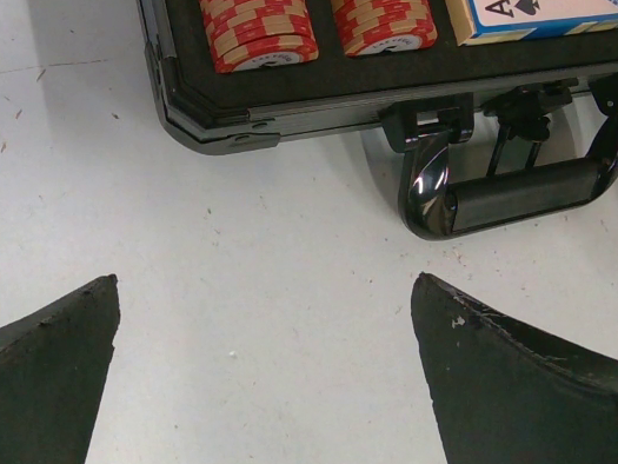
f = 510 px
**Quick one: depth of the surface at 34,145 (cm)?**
20.0 centimetres

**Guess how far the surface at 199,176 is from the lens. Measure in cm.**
22.3 centimetres

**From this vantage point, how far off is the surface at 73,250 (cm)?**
20.1 centimetres

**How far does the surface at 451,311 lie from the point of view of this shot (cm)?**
12.0 centimetres

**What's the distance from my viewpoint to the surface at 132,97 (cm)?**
21.7 centimetres

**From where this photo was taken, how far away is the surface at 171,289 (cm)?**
21.2 centimetres

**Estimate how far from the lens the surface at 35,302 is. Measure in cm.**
19.3 centimetres

